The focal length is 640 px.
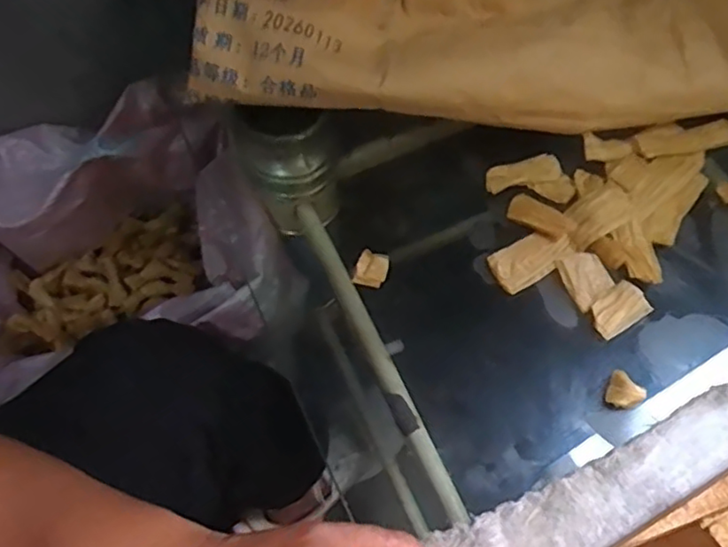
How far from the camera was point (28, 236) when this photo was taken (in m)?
0.60

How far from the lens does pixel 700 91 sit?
16.96 inches

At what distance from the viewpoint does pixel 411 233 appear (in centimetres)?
73.7

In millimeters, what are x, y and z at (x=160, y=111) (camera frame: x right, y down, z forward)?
(-197, -157, 618)

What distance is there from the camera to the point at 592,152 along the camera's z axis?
1.449 feet

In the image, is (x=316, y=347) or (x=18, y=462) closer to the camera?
(x=18, y=462)

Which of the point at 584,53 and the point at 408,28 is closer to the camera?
the point at 584,53

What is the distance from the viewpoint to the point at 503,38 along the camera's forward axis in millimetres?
425

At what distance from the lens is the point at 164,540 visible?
0.881 feet

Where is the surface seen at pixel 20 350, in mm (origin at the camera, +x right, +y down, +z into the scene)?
(-335, 75, 627)

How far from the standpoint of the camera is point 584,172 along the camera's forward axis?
43.9 centimetres

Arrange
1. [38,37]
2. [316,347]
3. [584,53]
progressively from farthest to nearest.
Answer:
1. [316,347]
2. [38,37]
3. [584,53]

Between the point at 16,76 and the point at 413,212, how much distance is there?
1.311 feet

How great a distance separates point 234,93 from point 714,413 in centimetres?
36.3

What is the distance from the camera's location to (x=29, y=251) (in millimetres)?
634

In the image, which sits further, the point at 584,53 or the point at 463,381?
the point at 463,381

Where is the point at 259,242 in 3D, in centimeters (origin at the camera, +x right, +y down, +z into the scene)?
(-8.7, -2.6, 52.7)

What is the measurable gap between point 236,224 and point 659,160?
385mm

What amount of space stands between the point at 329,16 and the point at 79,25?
258 millimetres

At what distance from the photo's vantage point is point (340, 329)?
0.82 metres

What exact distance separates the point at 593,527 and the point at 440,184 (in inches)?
15.91

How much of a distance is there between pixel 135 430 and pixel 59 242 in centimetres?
31.6

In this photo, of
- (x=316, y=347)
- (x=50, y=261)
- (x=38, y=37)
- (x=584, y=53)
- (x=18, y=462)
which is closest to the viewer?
(x=18, y=462)
